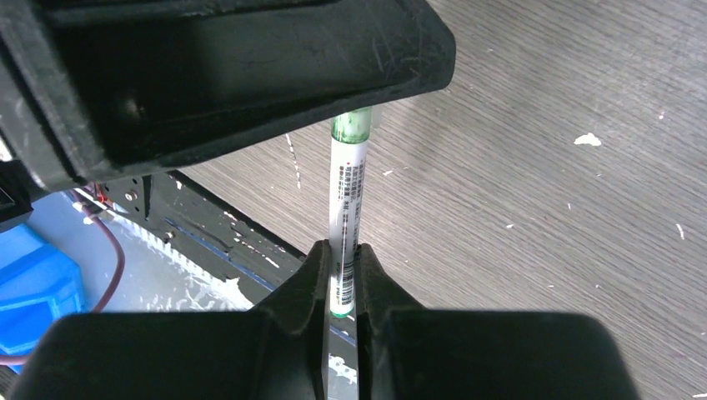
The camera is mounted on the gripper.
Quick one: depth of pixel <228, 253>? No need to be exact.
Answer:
approx. 356 millimeters
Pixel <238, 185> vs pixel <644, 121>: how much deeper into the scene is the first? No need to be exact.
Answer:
approx. 140 millimeters
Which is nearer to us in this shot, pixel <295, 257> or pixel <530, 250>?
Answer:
pixel <530, 250>
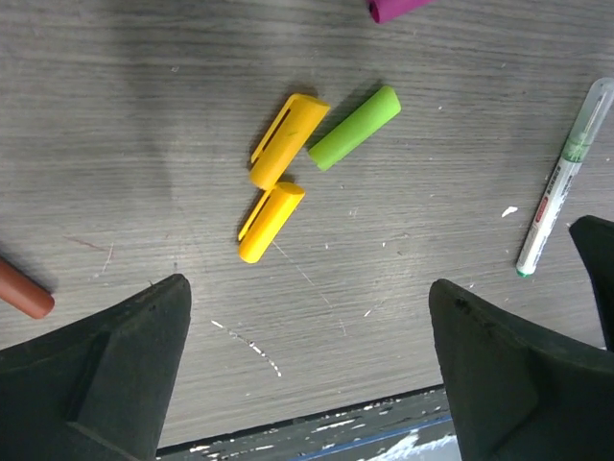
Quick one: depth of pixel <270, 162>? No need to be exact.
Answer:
approx. 164 millimeters
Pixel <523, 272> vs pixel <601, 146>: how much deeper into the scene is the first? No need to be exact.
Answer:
approx. 40 millimeters
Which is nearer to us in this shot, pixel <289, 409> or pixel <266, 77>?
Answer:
pixel <266, 77>
